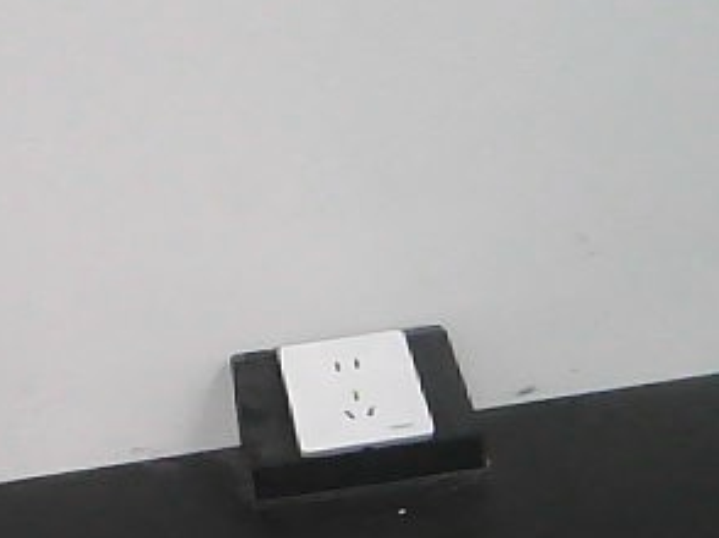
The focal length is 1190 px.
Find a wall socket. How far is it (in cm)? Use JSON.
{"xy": [355, 392], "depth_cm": 76.8}
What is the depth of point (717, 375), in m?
0.840
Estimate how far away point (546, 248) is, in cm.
80.2
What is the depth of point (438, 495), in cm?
72.3
